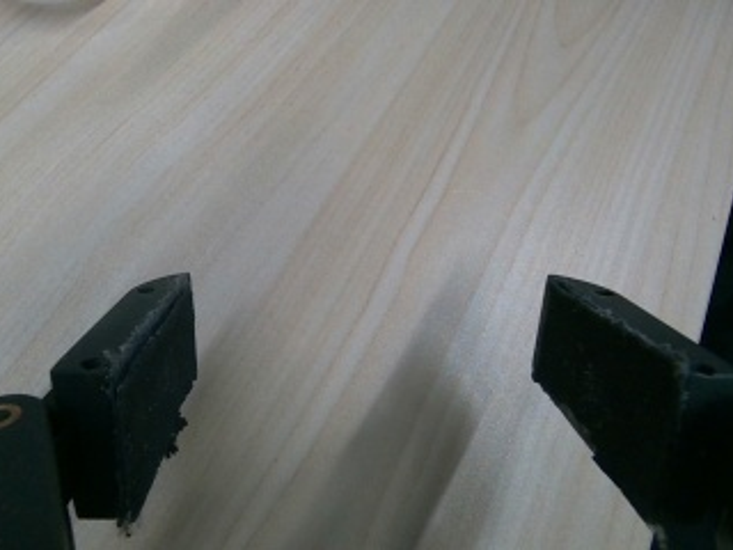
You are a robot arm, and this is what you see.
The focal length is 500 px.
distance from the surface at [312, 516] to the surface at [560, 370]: 2.3 inches.
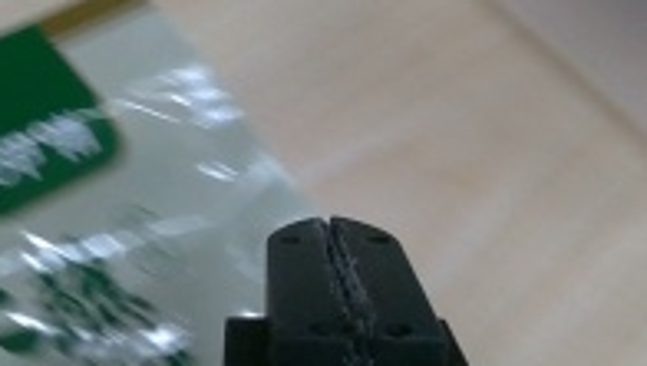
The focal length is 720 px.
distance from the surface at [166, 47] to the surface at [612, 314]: 4.8 inches.
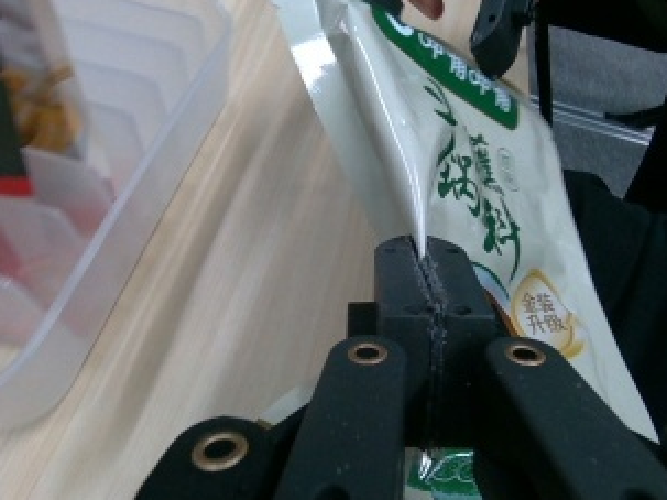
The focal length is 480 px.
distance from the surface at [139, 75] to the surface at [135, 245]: 5.3 inches.
